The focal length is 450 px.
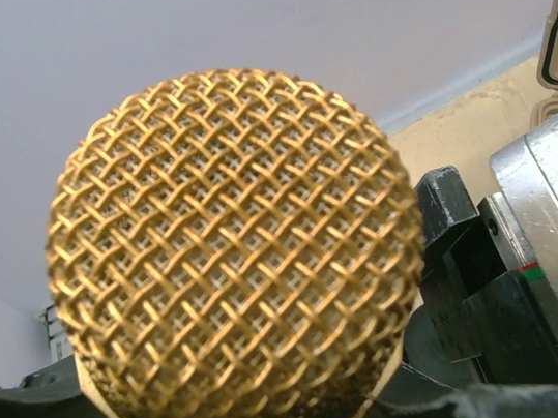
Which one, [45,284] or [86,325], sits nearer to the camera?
[86,325]

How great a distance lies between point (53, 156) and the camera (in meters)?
0.557

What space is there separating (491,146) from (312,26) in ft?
0.996

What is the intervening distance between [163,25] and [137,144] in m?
0.493

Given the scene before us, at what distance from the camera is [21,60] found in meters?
0.468

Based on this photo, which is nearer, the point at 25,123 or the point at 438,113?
the point at 25,123

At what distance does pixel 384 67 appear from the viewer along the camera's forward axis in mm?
656

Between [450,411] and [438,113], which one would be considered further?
[438,113]

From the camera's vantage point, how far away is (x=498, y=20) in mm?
673

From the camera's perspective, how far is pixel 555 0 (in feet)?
1.279

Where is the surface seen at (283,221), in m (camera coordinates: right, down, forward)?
(0.000, 0.002, 0.055)

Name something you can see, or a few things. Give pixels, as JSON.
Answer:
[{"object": "microphone", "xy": [233, 269]}]

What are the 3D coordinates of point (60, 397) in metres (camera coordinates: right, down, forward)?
(-0.029, 0.025, 0.057)

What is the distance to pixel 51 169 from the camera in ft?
1.863

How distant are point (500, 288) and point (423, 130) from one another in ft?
1.931

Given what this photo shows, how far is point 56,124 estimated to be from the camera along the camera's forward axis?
20.89 inches

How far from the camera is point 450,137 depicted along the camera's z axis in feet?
2.180

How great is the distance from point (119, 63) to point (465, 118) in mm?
495
